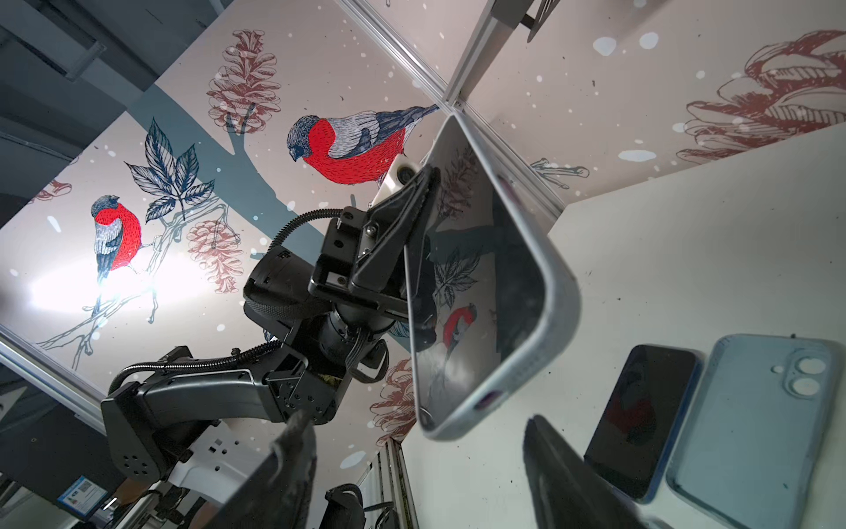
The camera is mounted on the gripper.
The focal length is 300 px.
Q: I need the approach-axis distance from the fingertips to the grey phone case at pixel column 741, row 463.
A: Around 75mm
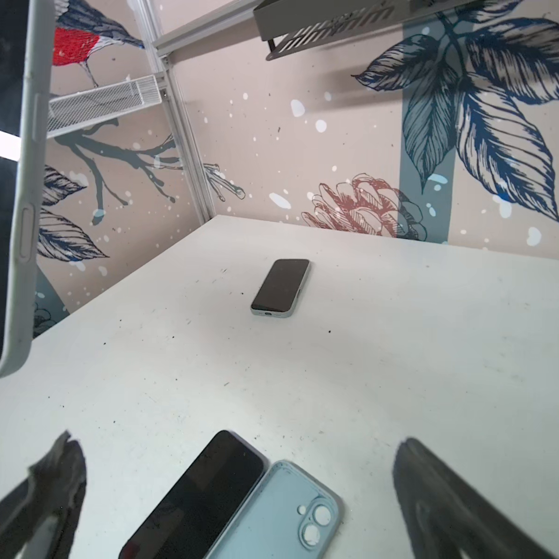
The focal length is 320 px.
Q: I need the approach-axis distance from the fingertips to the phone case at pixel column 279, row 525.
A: Around 97mm
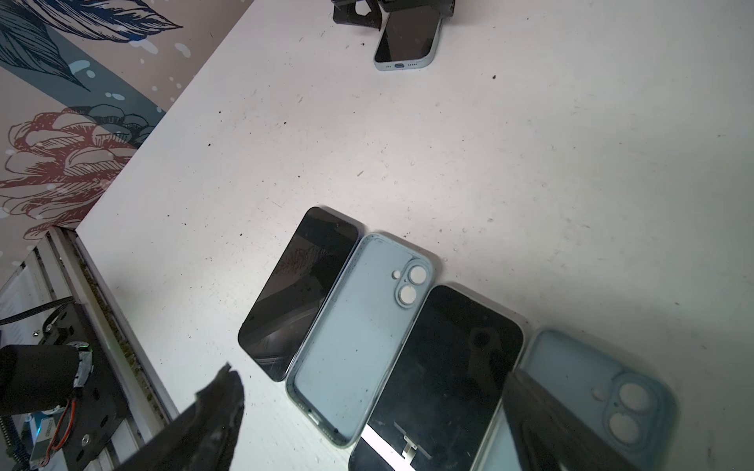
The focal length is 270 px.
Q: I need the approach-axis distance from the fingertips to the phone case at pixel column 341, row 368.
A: Around 87mm
